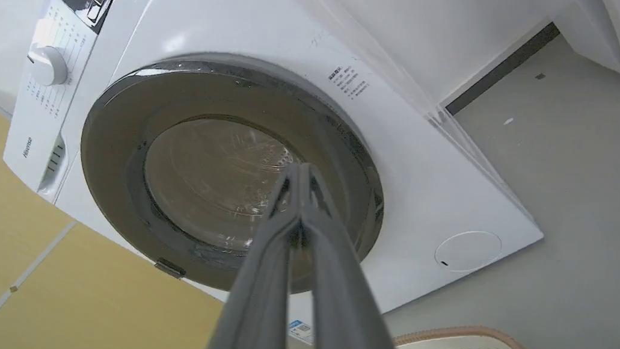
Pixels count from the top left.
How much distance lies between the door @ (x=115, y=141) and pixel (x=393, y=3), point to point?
roughly 72.4 cm

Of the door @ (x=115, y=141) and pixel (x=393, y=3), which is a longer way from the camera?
pixel (x=393, y=3)

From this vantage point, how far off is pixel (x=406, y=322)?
roughly 65.7 cm

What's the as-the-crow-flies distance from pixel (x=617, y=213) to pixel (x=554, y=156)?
roughly 17.3 cm

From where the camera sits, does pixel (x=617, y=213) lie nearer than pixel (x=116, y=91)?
no

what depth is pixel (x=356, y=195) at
roughly 43.9 cm

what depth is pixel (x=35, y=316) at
roughly 85.8 cm

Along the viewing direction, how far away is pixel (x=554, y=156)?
roughly 62.4 cm

